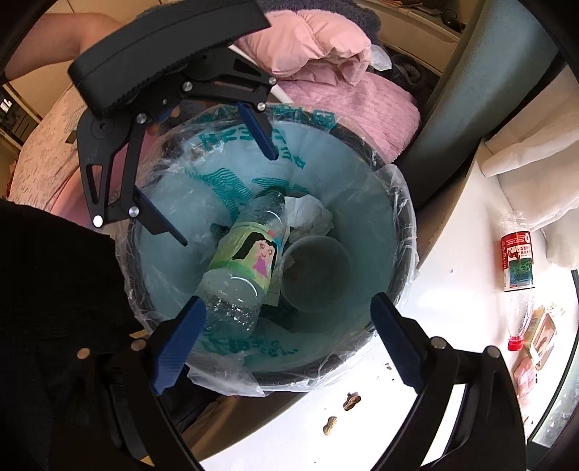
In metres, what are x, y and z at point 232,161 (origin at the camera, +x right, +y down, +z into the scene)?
(-0.063, -0.090, 0.237)

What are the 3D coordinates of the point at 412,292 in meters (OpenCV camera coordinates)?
(0.155, 0.065, 0.237)

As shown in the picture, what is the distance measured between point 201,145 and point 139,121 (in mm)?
101

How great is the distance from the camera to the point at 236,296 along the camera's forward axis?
0.176 m

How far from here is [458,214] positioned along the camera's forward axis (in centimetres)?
25.9

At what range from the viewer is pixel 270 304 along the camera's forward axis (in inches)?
10.63

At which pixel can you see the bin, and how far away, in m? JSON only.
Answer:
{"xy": [398, 290], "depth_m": 0.143}

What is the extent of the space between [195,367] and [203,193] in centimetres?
18.0

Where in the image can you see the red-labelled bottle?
[518, 268]

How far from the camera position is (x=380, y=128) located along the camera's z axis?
14.58 inches

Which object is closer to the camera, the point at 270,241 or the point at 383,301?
the point at 383,301

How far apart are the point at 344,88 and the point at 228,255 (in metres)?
0.360

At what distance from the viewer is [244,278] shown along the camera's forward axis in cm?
18.1

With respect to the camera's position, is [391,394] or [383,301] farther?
[391,394]

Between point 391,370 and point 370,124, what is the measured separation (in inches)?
15.94

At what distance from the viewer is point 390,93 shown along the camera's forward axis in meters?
0.320

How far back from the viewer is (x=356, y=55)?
219 mm

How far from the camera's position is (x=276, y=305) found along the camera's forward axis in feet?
0.890

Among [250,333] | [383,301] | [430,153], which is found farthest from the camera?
[430,153]
